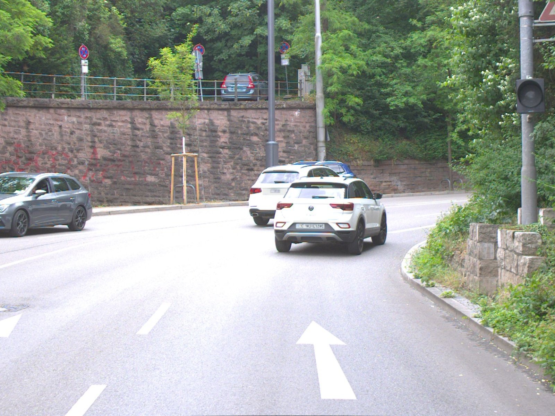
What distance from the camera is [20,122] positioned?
129ft

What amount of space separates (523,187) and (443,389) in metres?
9.63

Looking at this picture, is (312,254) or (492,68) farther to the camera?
(312,254)

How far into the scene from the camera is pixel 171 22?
62.7 m

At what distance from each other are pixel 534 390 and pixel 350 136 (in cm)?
4322

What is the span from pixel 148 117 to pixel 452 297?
98.9 feet

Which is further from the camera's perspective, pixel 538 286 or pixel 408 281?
pixel 408 281

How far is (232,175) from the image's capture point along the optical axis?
47148 mm

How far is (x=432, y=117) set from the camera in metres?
54.2

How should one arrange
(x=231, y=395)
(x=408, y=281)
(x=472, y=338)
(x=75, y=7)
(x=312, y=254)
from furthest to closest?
1. (x=75, y=7)
2. (x=312, y=254)
3. (x=408, y=281)
4. (x=472, y=338)
5. (x=231, y=395)

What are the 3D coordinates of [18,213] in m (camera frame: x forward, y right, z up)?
(27.05, -5.89, -0.12)

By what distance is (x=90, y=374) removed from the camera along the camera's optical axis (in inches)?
385

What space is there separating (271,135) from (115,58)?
12.0 metres

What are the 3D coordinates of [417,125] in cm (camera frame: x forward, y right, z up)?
(5425, 637, 375)

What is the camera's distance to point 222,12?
202ft

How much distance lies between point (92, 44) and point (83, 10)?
5.68 ft

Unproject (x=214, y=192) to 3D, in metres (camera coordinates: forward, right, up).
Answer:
(46.29, -2.44, 0.58)

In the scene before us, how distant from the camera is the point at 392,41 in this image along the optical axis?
174 ft

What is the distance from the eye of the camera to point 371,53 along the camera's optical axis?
51065 mm

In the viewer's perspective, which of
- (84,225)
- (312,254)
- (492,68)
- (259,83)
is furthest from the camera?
(259,83)

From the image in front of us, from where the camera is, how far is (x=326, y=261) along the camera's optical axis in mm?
22845

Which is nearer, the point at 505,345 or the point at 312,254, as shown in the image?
the point at 505,345

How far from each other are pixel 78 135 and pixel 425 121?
19.4 metres
